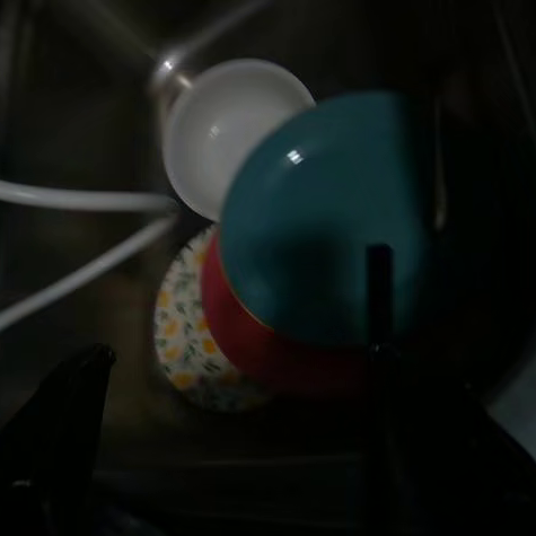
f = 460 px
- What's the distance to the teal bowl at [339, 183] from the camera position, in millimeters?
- 351 millimeters
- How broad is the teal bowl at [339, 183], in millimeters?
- 163 millimeters
